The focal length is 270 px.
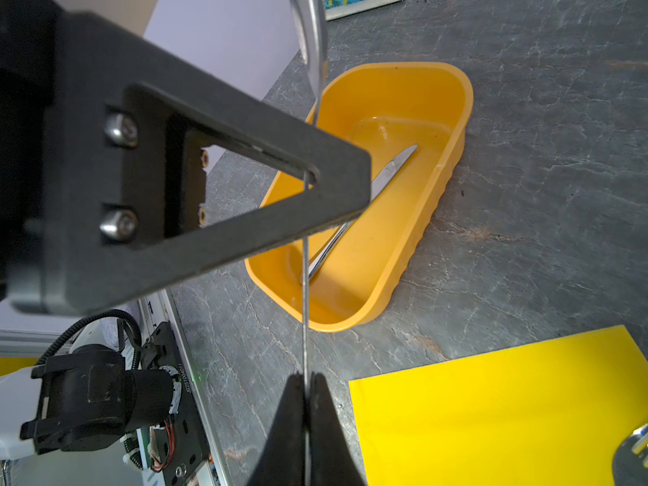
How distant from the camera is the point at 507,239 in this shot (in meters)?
0.241

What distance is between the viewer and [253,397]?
31.1 centimetres

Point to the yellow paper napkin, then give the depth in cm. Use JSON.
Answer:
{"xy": [501, 420], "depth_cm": 20.9}

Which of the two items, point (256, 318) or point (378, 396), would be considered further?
point (256, 318)

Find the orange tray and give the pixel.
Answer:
[415,203]

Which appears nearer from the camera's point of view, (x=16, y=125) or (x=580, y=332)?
(x=16, y=125)

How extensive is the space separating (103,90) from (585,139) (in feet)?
1.050

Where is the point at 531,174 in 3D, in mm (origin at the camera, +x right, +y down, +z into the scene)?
(177, -55, 247)

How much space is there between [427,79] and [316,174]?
248mm

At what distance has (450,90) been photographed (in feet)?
0.819

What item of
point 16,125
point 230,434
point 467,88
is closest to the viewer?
point 16,125

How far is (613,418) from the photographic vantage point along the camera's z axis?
18.6 cm

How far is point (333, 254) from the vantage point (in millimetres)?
312

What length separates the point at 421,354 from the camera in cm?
24.5

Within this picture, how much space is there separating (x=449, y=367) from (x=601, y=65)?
0.272 meters

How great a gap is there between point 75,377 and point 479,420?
0.366m

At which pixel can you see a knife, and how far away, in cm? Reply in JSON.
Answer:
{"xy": [395, 169], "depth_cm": 30.2}

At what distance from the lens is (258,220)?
69 millimetres

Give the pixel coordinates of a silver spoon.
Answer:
(304, 294)

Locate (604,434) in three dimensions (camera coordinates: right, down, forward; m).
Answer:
(0.171, 0.110, 0.185)

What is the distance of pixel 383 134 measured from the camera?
1.078ft
